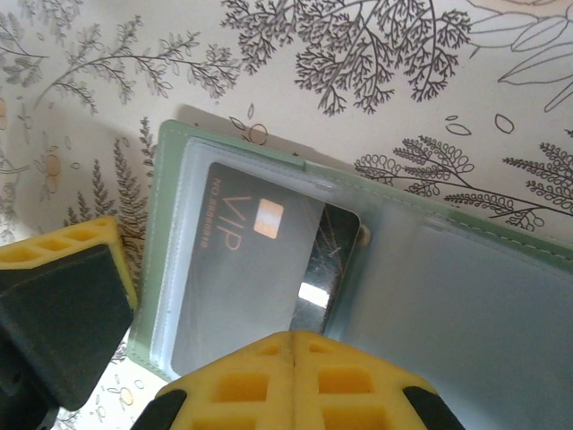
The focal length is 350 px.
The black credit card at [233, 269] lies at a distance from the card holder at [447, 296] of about 0.071 m.
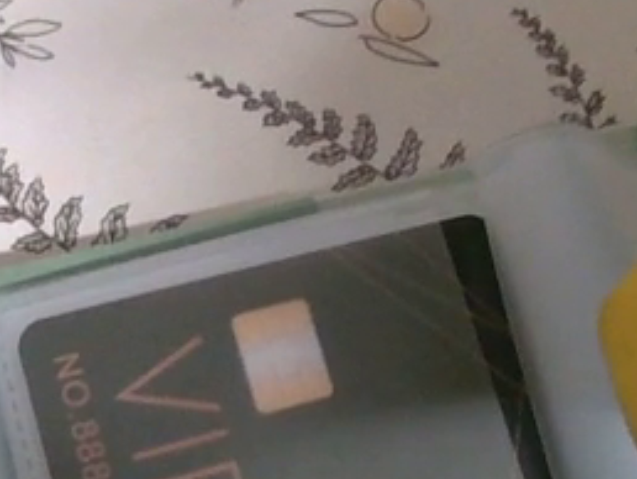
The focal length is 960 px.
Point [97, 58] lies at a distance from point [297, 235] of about 0.038 m.
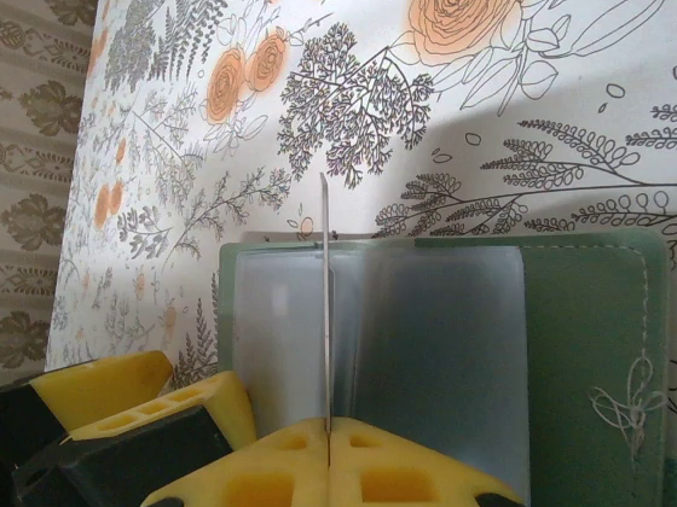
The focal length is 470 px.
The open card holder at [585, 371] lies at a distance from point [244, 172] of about 0.167 m.
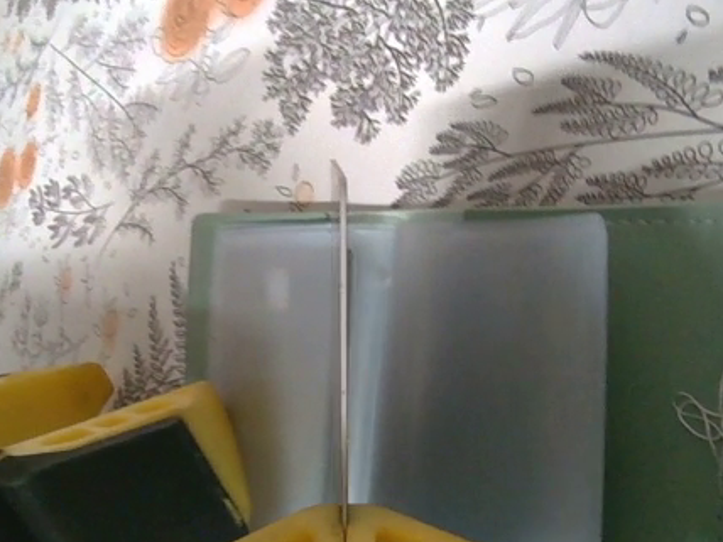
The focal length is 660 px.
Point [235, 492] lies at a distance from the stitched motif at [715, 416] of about 0.105 m.
